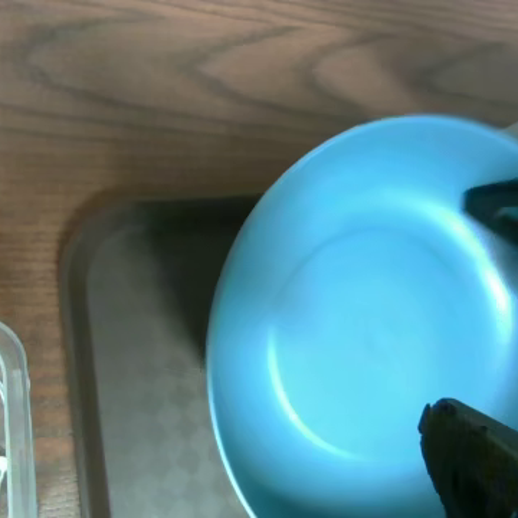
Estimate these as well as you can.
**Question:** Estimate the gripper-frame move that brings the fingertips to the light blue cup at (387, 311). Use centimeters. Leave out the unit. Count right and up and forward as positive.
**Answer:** 9.3, -5.2, 12.5

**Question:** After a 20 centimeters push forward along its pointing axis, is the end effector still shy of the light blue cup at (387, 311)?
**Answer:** no

